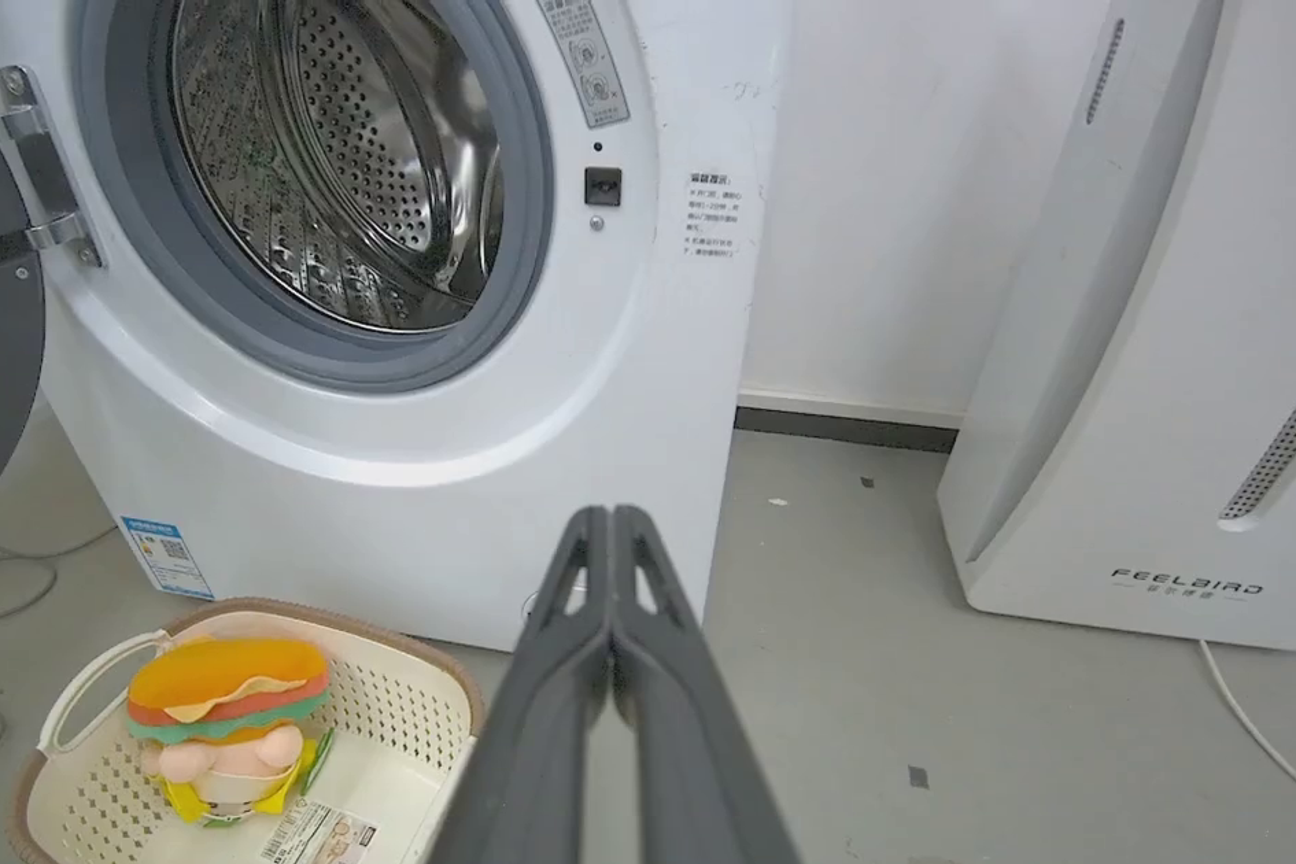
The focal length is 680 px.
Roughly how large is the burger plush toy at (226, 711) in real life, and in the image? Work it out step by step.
Real span ~ 15.0 cm
Opposite edges: (226, 641), (226, 822)
Span in pixels = 822 - 641 = 181 px
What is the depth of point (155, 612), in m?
0.772
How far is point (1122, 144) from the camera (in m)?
0.513
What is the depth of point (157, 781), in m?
0.557
